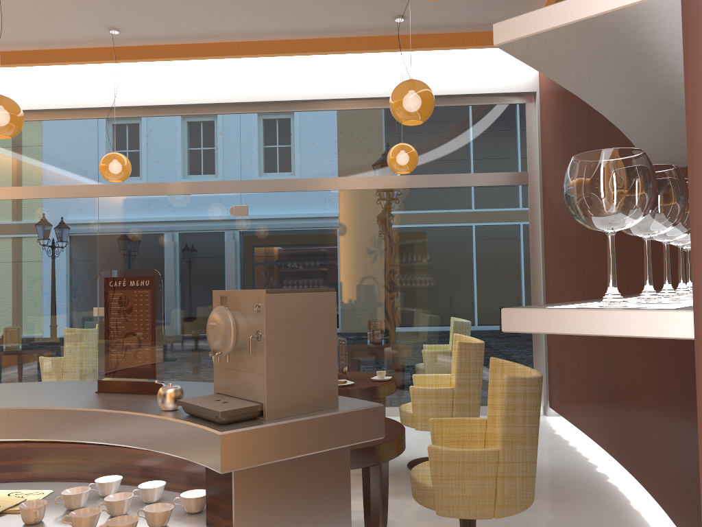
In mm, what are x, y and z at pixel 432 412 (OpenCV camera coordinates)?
(605, 1102, 4491)

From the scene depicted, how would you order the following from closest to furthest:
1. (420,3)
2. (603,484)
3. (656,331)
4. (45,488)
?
(656,331) → (45,488) → (603,484) → (420,3)

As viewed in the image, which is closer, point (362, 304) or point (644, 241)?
point (644, 241)

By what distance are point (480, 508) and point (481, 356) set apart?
192 cm

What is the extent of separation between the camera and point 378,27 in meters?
6.05

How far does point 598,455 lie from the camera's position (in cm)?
500

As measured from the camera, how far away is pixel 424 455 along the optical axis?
201 inches

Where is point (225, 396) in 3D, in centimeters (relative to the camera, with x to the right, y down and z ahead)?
(-35, 37, 171)

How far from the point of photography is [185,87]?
6803 mm

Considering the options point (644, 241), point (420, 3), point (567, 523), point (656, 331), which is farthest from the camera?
point (420, 3)

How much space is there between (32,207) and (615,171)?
7322mm

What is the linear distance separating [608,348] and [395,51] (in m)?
3.62

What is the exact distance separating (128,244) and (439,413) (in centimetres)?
418

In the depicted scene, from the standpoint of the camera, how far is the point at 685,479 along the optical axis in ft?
10.1

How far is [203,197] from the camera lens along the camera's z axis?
6840 millimetres

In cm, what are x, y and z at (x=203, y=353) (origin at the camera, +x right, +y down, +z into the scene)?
(-165, 101, 678)

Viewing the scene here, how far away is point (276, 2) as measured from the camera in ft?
18.0

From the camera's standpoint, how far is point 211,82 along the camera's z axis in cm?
679

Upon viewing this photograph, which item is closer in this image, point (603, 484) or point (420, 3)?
point (603, 484)

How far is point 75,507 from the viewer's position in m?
1.73

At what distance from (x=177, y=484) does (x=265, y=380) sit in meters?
0.57

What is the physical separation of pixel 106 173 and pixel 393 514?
4.09m

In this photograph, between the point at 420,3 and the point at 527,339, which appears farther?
the point at 527,339
